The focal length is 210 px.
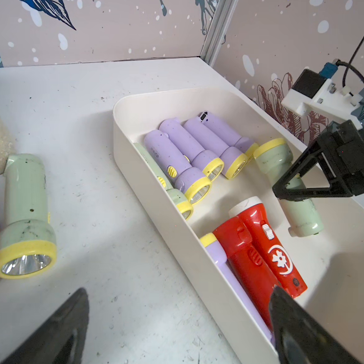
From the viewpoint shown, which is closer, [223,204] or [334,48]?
[223,204]

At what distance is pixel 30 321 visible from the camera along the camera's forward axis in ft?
0.585

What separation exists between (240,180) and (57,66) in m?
0.407

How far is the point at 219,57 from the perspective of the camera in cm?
69.7

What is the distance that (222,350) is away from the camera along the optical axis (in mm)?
212

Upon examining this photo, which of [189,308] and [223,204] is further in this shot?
[223,204]

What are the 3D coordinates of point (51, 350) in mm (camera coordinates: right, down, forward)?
(-43, 51, 68)

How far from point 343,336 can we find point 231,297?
151 millimetres

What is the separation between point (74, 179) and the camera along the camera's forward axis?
26.9cm

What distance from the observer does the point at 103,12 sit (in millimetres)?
438

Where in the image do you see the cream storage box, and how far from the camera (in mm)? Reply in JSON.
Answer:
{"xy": [171, 240], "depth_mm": 234}

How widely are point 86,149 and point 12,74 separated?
7.95 inches

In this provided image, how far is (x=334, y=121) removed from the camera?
0.803 ft

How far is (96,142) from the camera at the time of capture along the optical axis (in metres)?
0.319

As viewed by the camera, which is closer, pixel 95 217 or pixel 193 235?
pixel 193 235

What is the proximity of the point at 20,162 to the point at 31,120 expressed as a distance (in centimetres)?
11.6

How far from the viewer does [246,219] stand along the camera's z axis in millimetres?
268

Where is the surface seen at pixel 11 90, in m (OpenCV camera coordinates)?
(-0.273, -0.136, 0.325)
